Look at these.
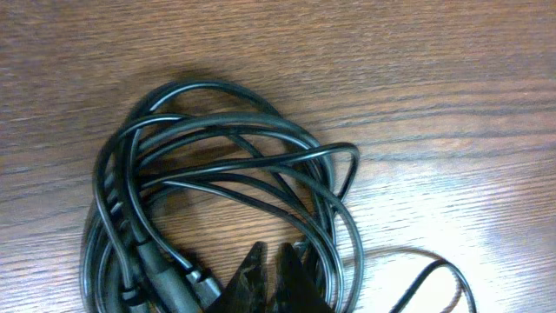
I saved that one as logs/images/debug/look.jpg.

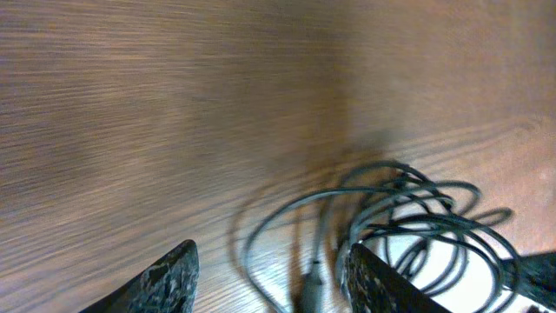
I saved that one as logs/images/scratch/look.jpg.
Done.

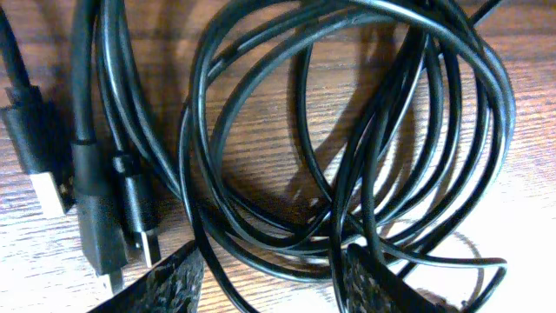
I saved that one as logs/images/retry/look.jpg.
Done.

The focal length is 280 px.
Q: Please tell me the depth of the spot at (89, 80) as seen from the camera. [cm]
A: 7
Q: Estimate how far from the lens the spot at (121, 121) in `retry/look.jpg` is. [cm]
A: 7
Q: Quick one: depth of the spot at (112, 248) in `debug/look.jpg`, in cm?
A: 11
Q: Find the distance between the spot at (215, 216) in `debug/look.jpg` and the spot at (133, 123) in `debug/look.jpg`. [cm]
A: 5
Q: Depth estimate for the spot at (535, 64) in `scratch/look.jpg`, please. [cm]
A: 38
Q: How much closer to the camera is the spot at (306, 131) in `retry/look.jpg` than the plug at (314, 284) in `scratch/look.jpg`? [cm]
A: 9
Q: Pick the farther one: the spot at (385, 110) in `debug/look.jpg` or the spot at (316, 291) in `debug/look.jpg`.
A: spot at (385, 110) in `debug/look.jpg`
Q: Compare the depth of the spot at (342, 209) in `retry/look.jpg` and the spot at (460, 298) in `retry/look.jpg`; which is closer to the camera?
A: spot at (342, 209) in `retry/look.jpg`
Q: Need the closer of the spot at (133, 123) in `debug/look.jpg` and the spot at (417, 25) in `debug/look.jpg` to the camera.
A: spot at (133, 123) in `debug/look.jpg`
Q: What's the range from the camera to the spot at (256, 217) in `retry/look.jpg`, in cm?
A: 9
